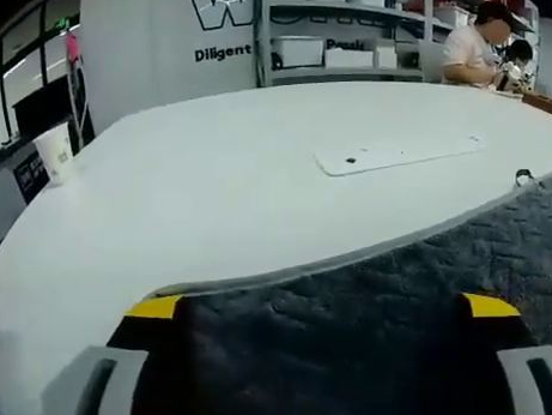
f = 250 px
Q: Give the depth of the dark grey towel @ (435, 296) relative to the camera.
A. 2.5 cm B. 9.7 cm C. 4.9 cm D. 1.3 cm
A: B.
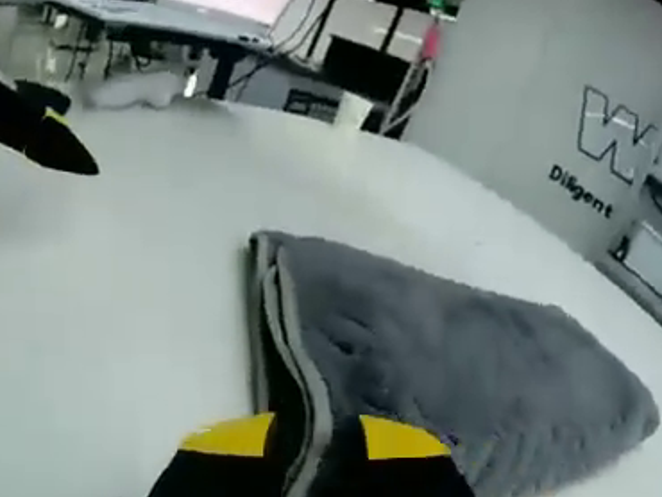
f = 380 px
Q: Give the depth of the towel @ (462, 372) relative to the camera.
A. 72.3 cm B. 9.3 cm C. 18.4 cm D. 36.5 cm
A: C.
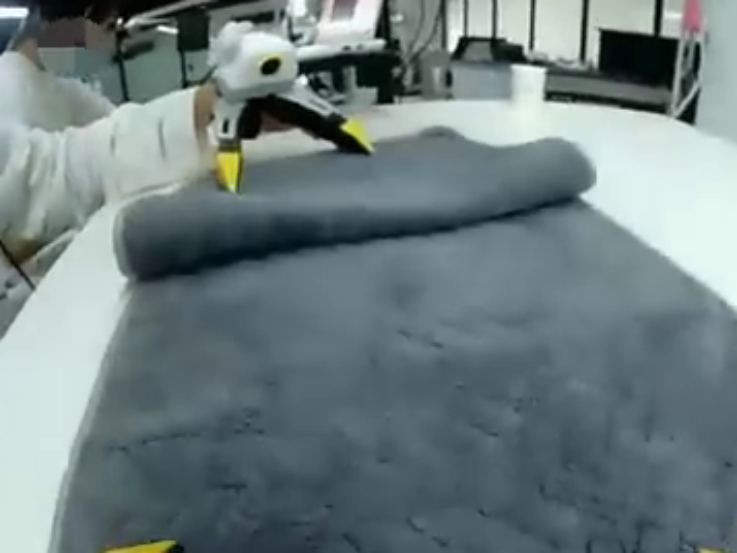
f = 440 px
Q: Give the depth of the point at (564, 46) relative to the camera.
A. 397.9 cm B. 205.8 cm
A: A.
